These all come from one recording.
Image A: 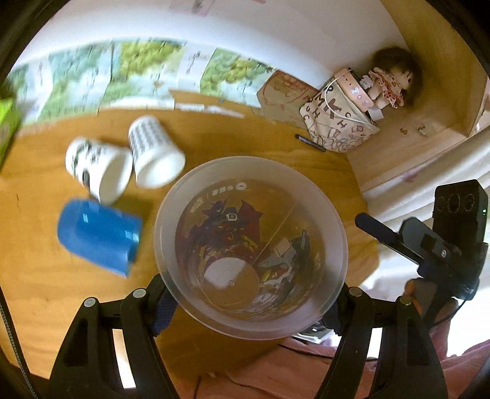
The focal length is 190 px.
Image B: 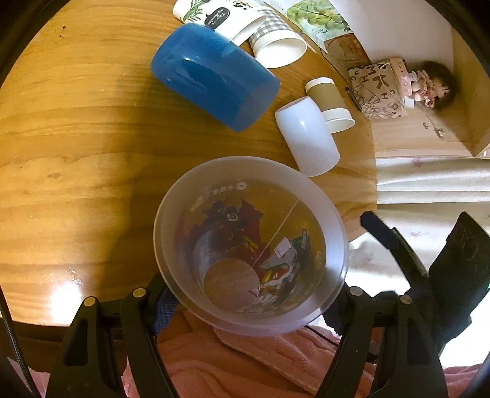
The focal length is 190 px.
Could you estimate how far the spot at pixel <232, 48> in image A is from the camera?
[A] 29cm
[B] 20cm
A
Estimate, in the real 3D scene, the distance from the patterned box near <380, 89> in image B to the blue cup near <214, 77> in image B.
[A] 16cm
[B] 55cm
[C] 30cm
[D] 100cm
B
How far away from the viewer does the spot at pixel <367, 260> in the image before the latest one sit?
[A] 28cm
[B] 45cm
B
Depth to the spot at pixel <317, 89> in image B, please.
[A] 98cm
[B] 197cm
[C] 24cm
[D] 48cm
C
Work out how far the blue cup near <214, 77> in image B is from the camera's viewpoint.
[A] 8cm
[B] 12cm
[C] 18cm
B
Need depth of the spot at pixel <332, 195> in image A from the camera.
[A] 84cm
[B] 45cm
B
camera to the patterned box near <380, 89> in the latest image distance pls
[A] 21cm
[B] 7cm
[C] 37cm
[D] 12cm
C
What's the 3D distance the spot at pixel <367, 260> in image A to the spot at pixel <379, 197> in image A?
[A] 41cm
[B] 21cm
B
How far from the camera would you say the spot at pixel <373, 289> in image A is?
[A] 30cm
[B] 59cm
B
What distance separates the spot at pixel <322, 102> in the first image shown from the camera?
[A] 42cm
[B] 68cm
A
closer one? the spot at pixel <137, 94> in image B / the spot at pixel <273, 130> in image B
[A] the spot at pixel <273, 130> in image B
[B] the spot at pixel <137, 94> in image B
B
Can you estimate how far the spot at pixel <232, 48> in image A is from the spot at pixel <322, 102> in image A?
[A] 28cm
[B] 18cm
A
